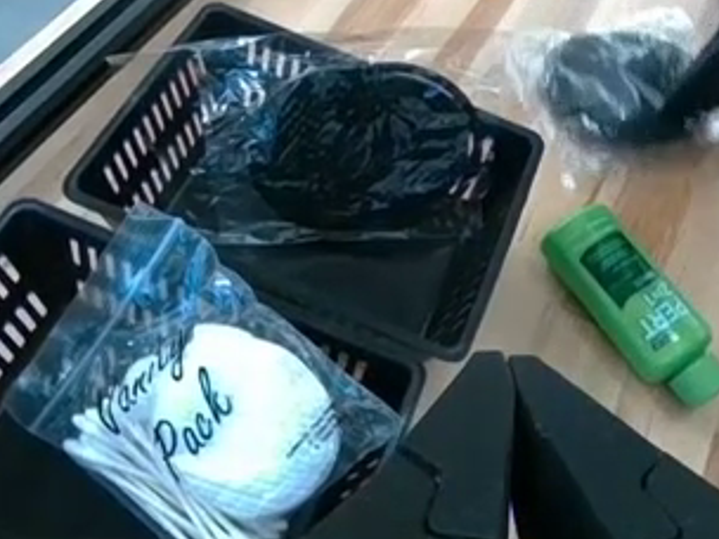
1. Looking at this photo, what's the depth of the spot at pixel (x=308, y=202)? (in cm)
32.3 centimeters.
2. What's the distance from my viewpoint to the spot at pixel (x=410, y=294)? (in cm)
33.0 centimeters.
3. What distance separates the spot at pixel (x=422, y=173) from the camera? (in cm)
32.1 centimeters.
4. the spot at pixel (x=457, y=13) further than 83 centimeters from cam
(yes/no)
No.
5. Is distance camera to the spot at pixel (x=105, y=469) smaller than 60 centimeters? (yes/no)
Yes.
